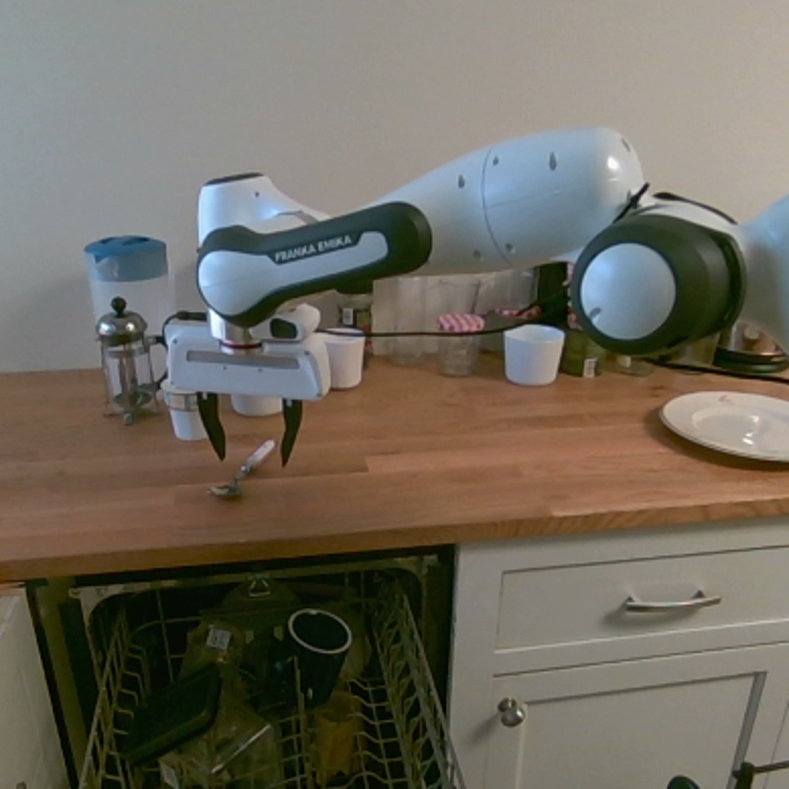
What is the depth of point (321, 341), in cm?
96.0
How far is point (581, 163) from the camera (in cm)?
62.8
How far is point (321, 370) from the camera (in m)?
0.95
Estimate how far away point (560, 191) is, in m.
0.64
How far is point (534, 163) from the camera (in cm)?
64.7
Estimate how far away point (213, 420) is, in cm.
102.1
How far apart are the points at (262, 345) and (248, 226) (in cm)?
18.3
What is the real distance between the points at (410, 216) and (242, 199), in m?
0.25
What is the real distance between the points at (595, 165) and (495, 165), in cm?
8.4
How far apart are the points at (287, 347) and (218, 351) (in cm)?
9.3
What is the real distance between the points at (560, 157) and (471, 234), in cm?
9.5
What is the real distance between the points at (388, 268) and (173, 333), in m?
0.36
